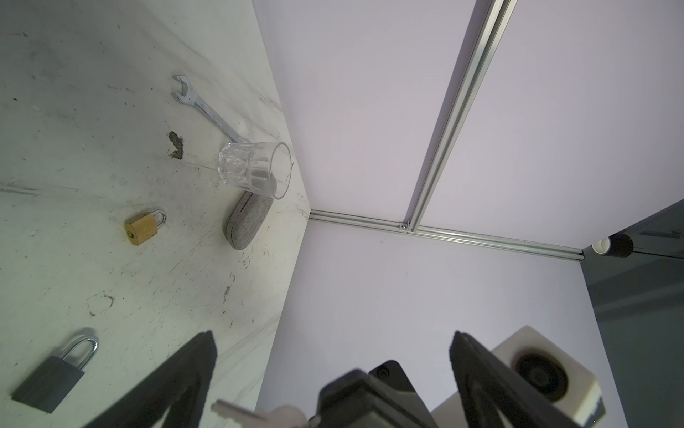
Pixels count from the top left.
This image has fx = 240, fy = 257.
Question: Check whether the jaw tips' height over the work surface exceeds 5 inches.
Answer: Yes

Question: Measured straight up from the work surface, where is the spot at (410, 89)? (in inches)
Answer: It's 11.0 inches up.

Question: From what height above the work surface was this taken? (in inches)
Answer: It's 9.6 inches up.

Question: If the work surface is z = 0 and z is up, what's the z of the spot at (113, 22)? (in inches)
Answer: Its height is 0.0 inches.

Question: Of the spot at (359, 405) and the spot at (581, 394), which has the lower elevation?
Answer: The spot at (359, 405) is lower.

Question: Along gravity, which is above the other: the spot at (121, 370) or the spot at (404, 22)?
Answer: The spot at (404, 22) is higher.

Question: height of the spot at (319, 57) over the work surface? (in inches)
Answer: Its height is 3.8 inches.

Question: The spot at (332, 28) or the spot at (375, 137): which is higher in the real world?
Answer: It's the spot at (375, 137).

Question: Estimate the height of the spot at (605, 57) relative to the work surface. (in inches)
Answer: Its height is 22.1 inches.

